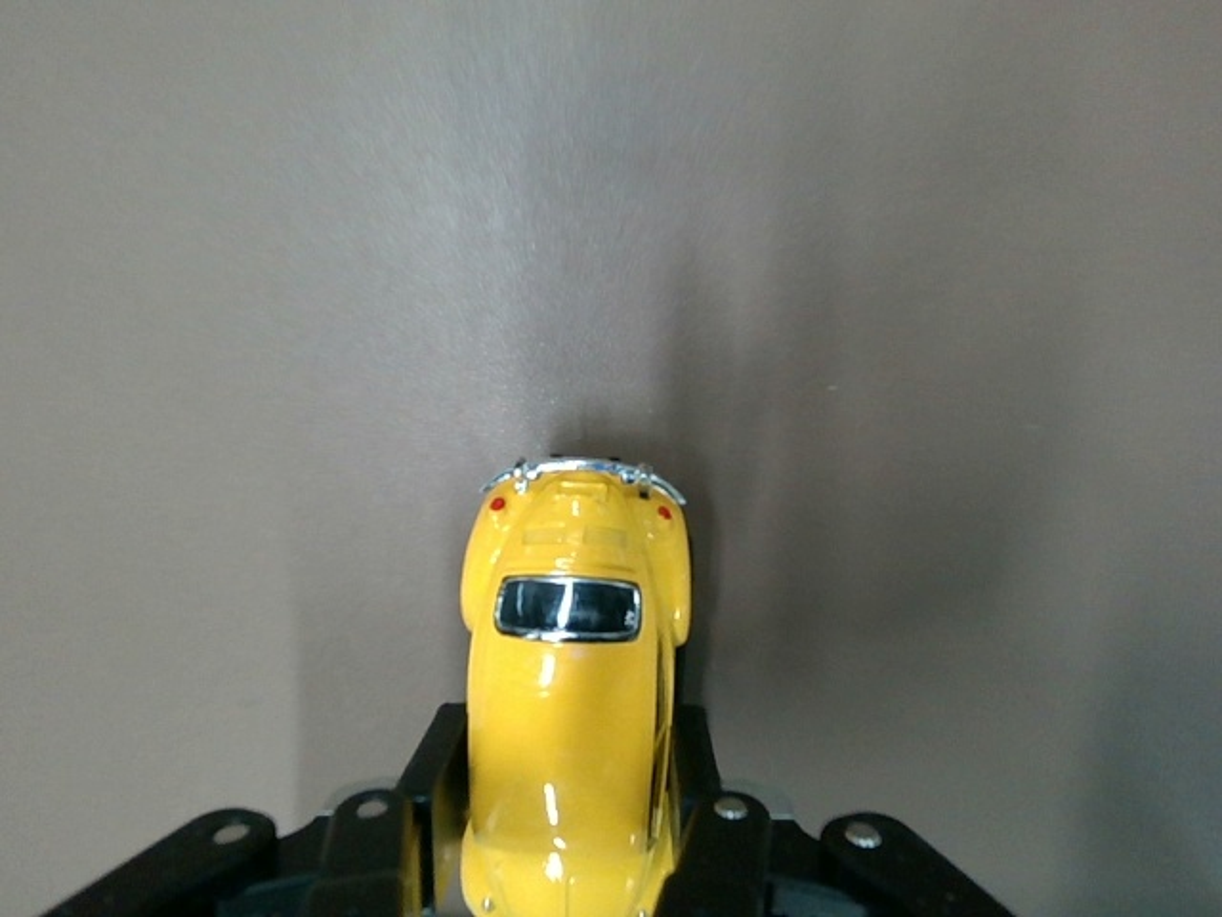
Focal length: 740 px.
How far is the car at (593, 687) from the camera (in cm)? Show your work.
Actual span ≈ 4.1 cm
Opposite edges: (468, 687), (674, 687)
Span in the image = 674 - 468 = 206 px
Distance from the camera = focal length · actual span / span in the image = 740 · 4.1 / 206 = 14.7 cm
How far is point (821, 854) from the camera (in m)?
0.108
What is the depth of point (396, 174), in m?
0.171
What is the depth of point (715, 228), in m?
0.172
